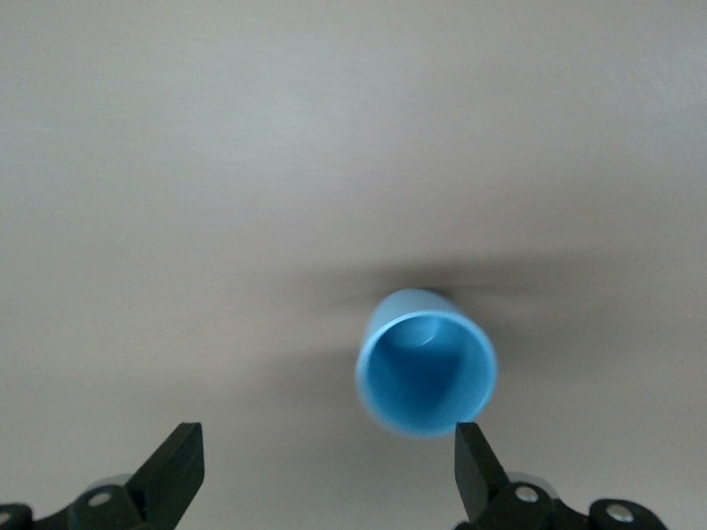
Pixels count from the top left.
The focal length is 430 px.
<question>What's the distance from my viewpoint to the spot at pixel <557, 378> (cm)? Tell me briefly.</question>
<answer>Approximately 34.8 centimeters.</answer>
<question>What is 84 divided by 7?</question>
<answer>84 divided by 7 is 12.</answer>
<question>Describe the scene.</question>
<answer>A light blue cup stands on a plain, pale grey surface, with its open top facing the camera. Two black gripper fingers reach in from the bottom edge, and soft shadows spread around the cup.</answer>
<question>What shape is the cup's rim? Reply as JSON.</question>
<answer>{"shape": "round"}</answer>
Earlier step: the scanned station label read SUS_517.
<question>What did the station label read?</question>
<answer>The station label read SUS_517.</answer>
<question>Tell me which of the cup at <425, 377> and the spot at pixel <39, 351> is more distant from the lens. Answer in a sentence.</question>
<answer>The spot at pixel <39, 351> lies farther out.</answer>
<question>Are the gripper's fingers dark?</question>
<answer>Yes, the gripper's fingers are black.</answer>
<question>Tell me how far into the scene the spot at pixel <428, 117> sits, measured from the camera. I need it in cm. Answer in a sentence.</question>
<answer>I'd estimate 30.7 centimeters.</answer>
